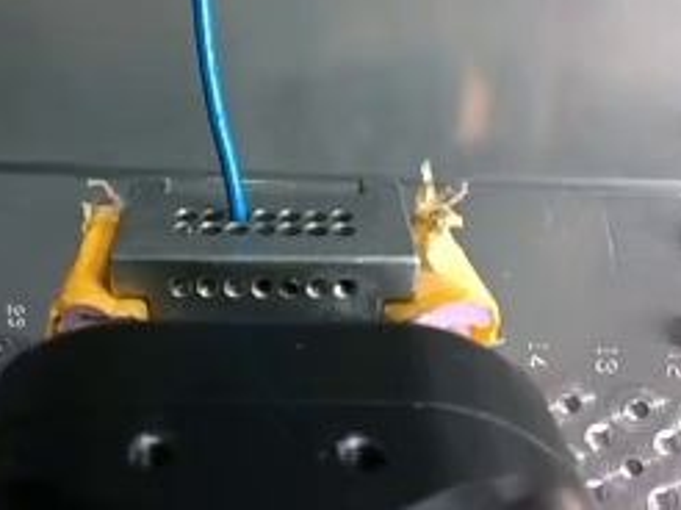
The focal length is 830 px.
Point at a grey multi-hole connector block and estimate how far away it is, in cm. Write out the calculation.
Pixel: (316, 261)
Edge pixels: (114, 249), (413, 249)
Size in pixels = 413 - 114 = 299 px
Real size: about 4.2 cm
Depth = focal length * real size / size in pixels = 830 * 4.2 / 299 = 11.7 cm
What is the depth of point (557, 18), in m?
0.235
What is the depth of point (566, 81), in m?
0.239
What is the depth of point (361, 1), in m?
0.247
